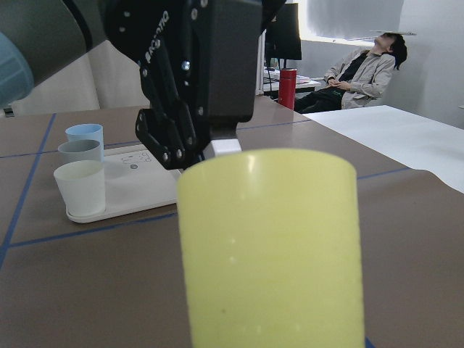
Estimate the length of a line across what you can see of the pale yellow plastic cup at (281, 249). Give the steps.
Real size ≈ 7.0 cm
Edges: (183, 255), (360, 246)
Size in the image = √((360 − 183)² + (255 − 246)²) = 177 px
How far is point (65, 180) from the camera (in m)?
0.524
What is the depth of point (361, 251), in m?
0.490
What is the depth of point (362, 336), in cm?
12.5
